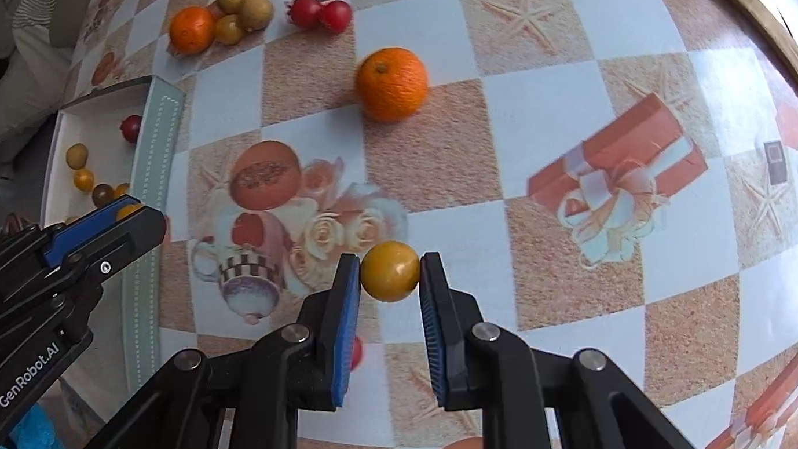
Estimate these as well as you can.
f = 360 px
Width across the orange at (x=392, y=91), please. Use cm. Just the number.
3.5

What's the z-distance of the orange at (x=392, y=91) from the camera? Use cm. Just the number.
15.8

